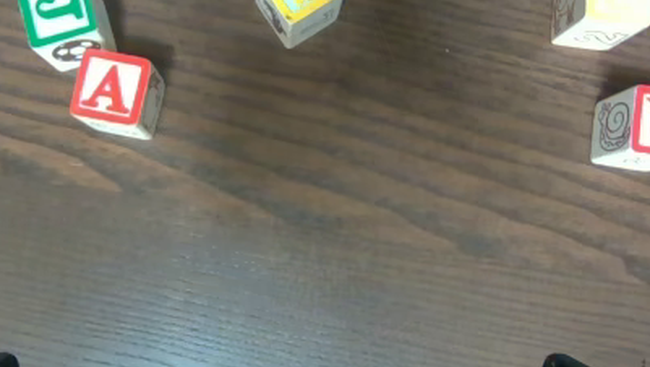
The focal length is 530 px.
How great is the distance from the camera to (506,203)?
0.259m

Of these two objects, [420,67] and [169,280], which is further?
[420,67]

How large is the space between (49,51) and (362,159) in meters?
0.150

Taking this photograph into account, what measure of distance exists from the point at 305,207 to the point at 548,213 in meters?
0.116

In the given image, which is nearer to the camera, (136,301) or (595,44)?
(136,301)

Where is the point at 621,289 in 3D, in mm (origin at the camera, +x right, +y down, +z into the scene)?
(139, 50, 260)

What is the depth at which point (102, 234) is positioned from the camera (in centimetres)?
24.0

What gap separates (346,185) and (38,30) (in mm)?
153

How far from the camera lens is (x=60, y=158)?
242 mm

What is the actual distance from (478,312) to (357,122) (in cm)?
10.6

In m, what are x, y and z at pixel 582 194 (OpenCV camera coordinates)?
(0.122, 0.005, 0.263)

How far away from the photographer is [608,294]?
0.259 meters

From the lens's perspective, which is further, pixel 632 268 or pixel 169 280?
pixel 632 268

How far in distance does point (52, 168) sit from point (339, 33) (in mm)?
153

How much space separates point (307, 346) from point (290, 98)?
0.386 feet

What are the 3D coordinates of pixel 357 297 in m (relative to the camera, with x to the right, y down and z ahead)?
(0.014, 0.054, 0.248)

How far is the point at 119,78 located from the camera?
8.54 inches

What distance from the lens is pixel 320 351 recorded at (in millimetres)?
243

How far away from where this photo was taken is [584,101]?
0.880ft

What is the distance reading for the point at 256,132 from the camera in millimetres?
252

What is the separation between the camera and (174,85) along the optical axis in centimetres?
25.0
